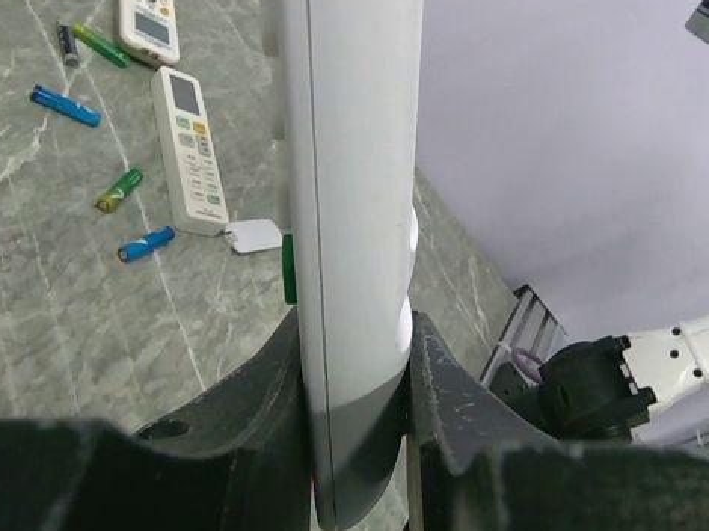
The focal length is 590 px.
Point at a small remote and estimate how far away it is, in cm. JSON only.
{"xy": [147, 2], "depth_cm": 49.8}
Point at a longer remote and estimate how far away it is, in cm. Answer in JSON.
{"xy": [187, 150], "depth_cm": 44.3}
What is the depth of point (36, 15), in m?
0.430
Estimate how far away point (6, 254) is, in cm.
32.2
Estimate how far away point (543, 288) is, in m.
0.814
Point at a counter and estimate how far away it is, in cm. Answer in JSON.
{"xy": [3, 326], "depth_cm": 30.2}
